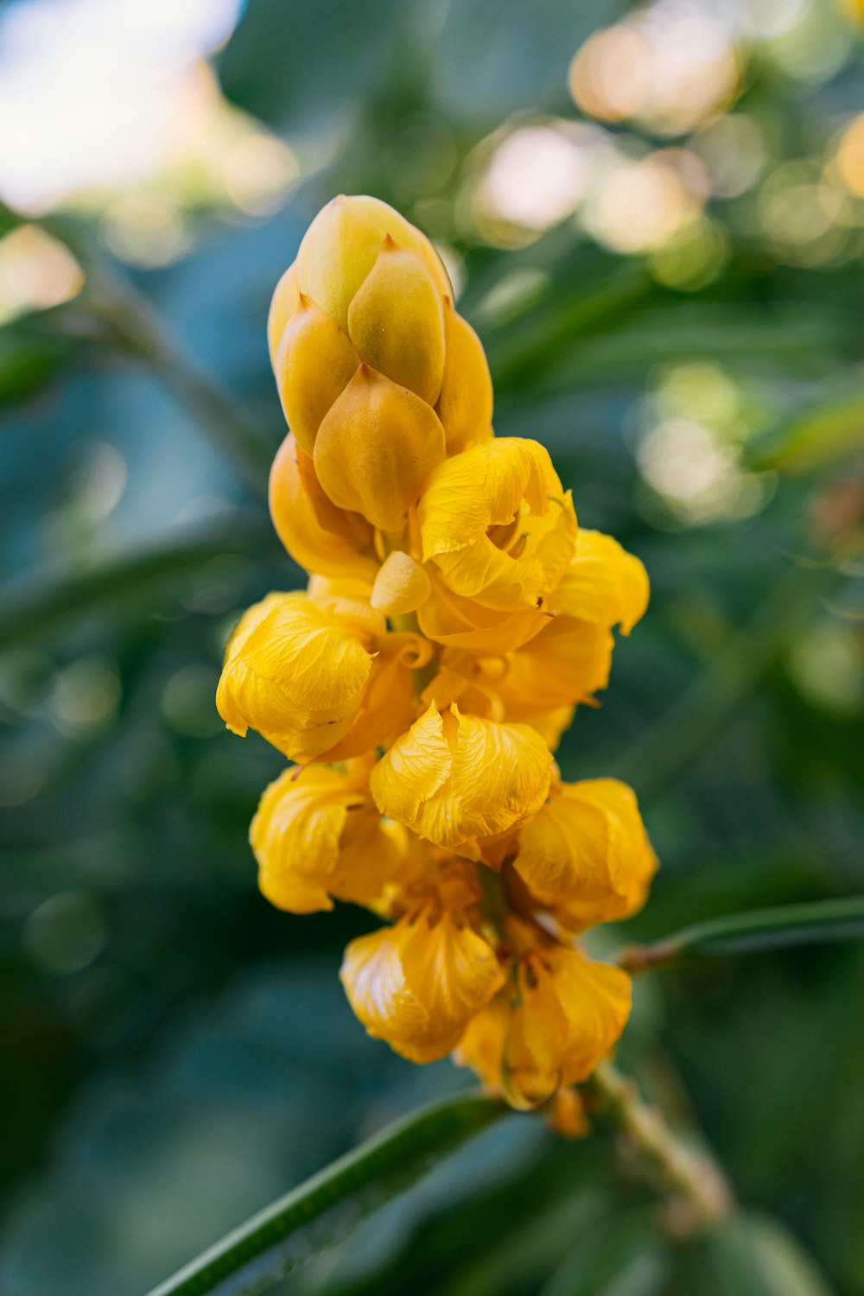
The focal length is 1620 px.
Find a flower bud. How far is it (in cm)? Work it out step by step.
Pixel: (401, 321)
Edges: (385, 238), (422, 399)
Apparent span = √((422 − 385)² + (399 − 238)²) = 165 px
Real span ≈ 2.1 cm
Depth = focal length × real span ÷ apparent span = 1620 × 2.1 ÷ 165 = 20.6 cm
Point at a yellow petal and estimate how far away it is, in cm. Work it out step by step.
Pixel: (461, 777)
Edges: (371, 785), (549, 769)
Apparent span = √((549 − 371)² + (785 − 769)²) = 179 px
Real span ≈ 2.3 cm
Depth = focal length × real span ÷ apparent span = 1620 × 2.3 ÷ 179 = 20.8 cm
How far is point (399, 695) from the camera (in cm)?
22.2
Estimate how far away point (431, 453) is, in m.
0.214
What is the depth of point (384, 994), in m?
0.218
